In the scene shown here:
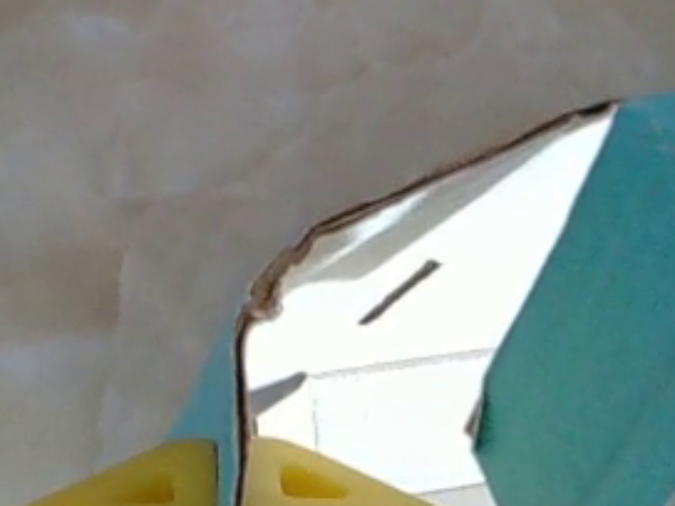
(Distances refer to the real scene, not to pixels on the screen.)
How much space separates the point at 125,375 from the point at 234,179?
0.173 ft

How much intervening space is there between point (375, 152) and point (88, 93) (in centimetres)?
7.2

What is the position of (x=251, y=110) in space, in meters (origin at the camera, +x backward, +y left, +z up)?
(-0.237, 0.021, 0.035)

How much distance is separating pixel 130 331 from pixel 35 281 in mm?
24

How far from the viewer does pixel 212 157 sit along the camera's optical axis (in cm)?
23.0

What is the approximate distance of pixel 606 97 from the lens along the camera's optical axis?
10.17 inches

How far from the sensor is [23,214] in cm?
21.6

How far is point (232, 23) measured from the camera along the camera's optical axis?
0.806 ft

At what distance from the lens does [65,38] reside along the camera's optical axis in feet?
0.771

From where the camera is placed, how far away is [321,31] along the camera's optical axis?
250 mm

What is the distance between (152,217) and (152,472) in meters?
0.142

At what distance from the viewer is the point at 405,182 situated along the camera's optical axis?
9.36 inches

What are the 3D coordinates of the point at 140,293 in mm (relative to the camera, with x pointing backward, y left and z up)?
(-215, 44, -9)

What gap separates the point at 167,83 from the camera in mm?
236

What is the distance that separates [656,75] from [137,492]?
0.218m

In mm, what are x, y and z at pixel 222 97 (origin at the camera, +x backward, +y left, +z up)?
(-237, 28, 38)

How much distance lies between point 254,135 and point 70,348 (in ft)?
0.221

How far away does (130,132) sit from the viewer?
229 mm
